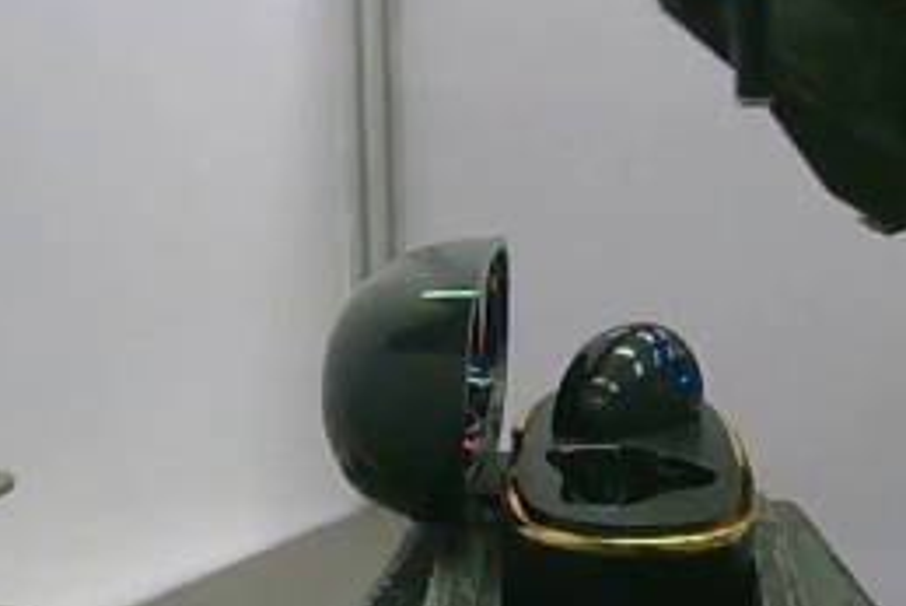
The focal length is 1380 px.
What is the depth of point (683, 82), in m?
0.918
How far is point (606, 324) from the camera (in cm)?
98.0
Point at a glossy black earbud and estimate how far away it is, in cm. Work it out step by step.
Location: (631, 387)
Endpoints: (627, 327), (627, 436)
Span in the image = 436 - 327 = 109 px
True span: about 1.1 cm
Depth = focal length * true span / span in the image = 1380 * 1.1 / 109 = 13.9 cm
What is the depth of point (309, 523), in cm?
105.2
